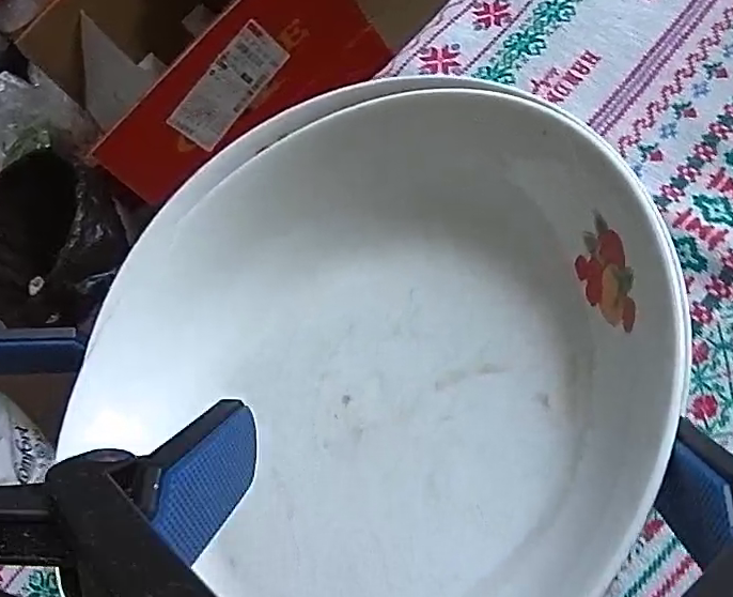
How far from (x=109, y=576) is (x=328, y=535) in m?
0.11

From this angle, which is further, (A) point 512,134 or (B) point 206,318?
(B) point 206,318

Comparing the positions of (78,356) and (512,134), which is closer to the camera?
(512,134)

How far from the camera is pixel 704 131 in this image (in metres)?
0.23

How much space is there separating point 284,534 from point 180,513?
0.254 feet

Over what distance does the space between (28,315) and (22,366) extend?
646 mm

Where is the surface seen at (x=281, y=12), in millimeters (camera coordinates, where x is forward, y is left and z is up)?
(749, 88, 280)

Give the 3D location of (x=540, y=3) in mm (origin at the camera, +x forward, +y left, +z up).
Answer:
(274, -63, 108)

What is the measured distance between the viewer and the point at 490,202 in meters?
0.19

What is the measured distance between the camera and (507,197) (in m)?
0.19

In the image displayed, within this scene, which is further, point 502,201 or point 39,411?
point 39,411

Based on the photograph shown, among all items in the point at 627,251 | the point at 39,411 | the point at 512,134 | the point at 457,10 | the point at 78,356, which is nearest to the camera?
the point at 627,251

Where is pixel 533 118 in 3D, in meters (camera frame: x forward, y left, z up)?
(0.180, -0.039, 0.042)

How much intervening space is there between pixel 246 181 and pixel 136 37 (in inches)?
34.36

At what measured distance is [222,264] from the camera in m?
0.22

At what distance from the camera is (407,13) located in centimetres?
114.6

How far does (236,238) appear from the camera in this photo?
0.712 ft

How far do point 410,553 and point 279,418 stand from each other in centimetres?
5.2

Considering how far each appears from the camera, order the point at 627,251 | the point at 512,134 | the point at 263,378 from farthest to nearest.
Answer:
the point at 263,378 > the point at 512,134 > the point at 627,251

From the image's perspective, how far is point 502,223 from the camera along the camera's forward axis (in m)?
0.19

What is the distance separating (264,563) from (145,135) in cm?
63.3

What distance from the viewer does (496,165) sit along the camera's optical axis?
0.19 metres

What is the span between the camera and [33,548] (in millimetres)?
91
